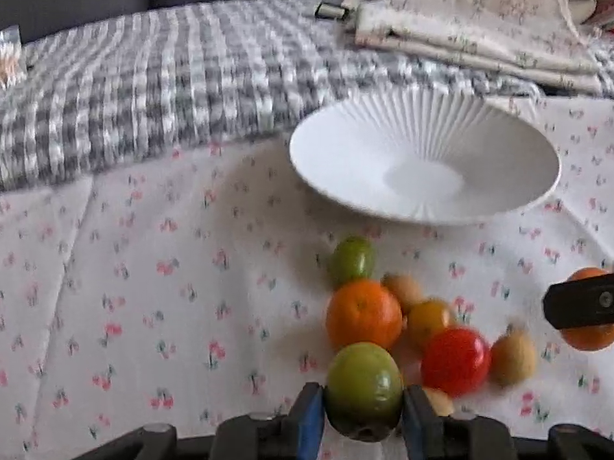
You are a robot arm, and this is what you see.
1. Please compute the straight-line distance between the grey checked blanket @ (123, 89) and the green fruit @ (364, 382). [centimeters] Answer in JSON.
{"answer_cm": 43.9}
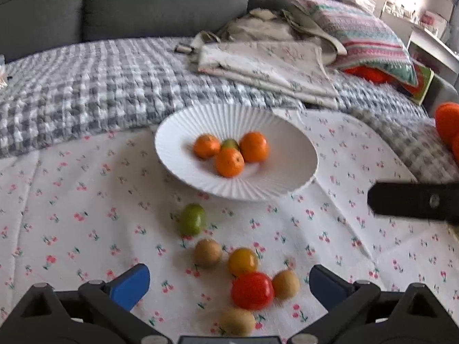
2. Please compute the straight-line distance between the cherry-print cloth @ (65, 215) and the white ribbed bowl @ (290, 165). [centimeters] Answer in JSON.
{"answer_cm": 29.1}
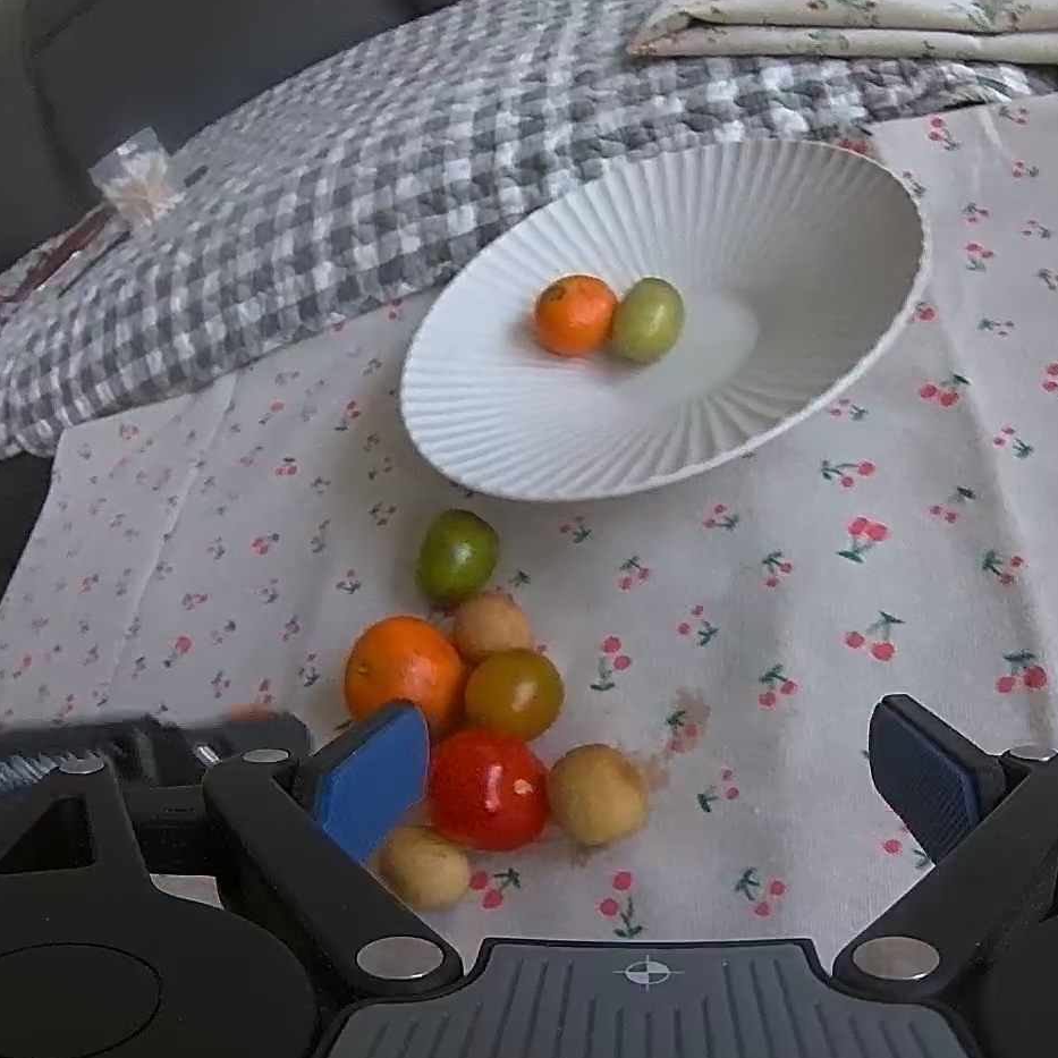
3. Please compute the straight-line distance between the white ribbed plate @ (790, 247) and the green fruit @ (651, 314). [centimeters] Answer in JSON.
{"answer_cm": 6.7}
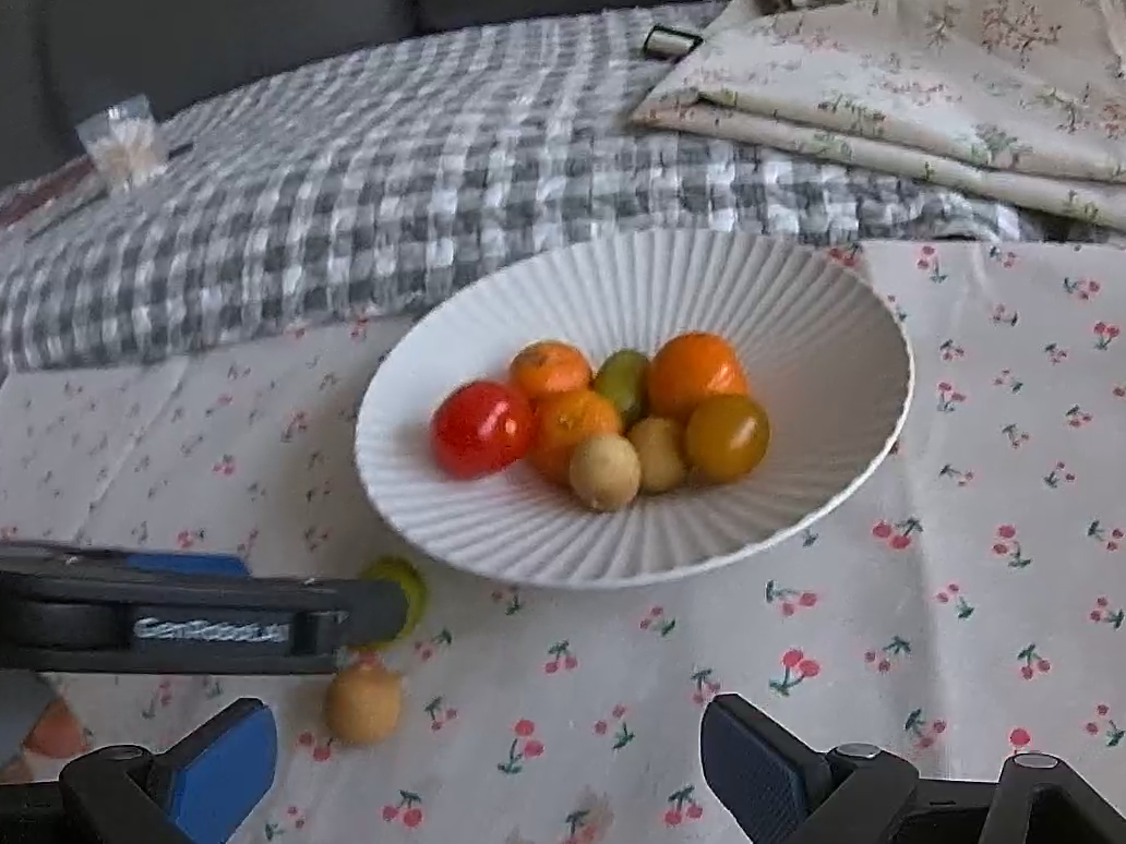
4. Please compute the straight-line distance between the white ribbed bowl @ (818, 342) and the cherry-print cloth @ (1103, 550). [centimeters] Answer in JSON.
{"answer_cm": 13.8}
